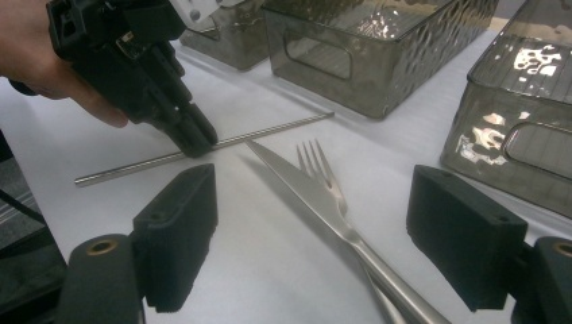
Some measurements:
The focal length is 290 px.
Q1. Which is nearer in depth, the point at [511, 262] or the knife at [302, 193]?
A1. The point at [511, 262].

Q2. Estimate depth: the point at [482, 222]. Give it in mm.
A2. About 72 mm.

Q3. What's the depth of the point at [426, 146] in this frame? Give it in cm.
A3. About 25 cm.

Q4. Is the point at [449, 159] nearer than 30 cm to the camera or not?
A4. Yes.

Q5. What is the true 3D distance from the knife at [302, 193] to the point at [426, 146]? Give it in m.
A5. About 0.12 m.

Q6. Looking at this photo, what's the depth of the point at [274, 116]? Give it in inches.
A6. About 12 in.

